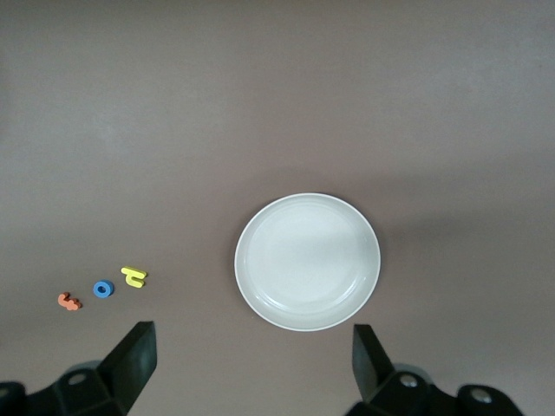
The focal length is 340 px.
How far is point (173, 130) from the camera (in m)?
0.44
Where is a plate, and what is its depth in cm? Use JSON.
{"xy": [307, 253], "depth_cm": 47.2}
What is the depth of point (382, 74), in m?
0.43
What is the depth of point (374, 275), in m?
0.46
